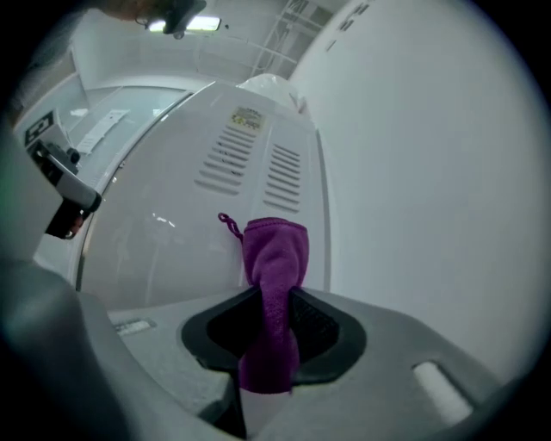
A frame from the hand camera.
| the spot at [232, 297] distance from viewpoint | 8 cm. |
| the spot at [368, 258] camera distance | 13 cm. |
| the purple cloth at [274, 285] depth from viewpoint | 10 cm. |
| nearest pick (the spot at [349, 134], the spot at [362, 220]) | The spot at [362, 220]. |
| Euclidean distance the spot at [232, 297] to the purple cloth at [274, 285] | 4 cm. |
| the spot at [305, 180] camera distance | 20 cm. |
